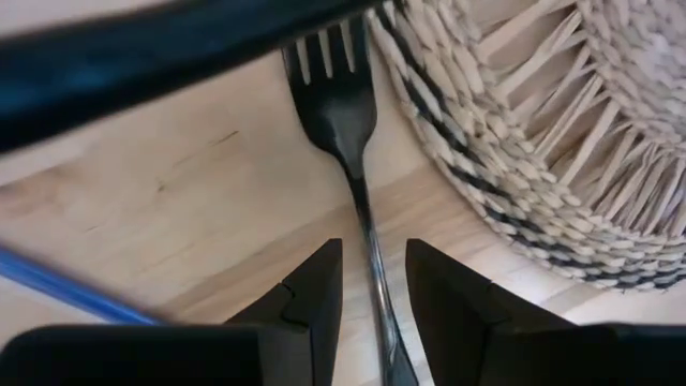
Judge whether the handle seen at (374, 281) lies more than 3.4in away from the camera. yes
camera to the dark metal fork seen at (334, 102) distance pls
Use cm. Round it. roughly 11cm
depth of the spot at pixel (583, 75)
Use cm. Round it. roughly 13cm
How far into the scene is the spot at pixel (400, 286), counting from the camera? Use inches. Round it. roughly 6in
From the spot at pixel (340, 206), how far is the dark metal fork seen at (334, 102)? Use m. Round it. roughly 0.04m
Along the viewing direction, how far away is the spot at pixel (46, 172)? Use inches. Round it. roughly 4in
